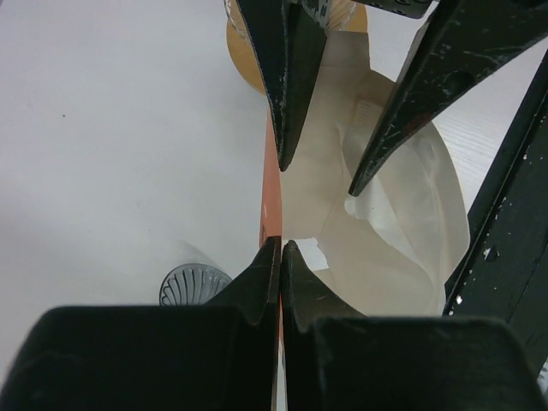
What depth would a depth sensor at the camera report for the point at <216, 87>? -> 0.438 metres
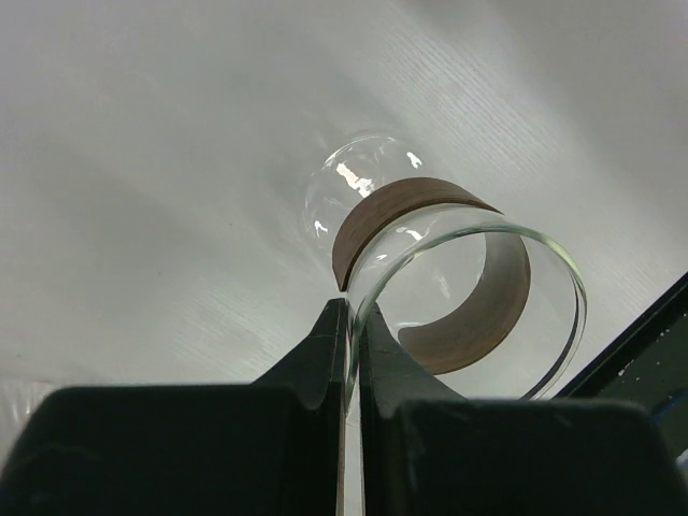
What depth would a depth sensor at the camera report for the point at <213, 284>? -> 0.294 metres
